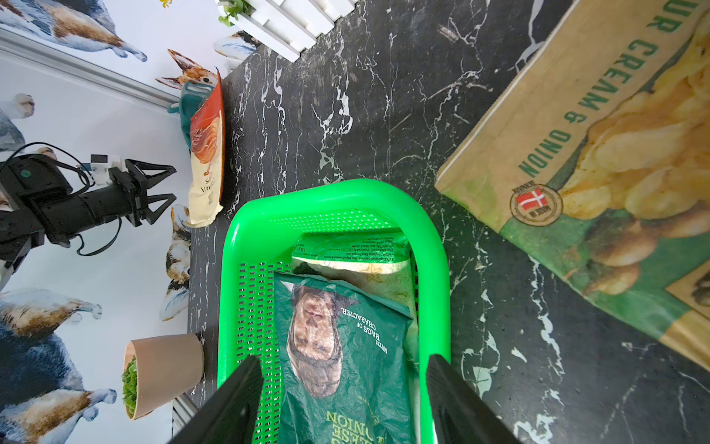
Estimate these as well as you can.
Compared to the dark green REAL bag near (341, 329), is the basket near (361, 204) down or up on screen?
=> Up
Is the end effector offset to the left relative to the basket near (361, 204)?
=> Yes
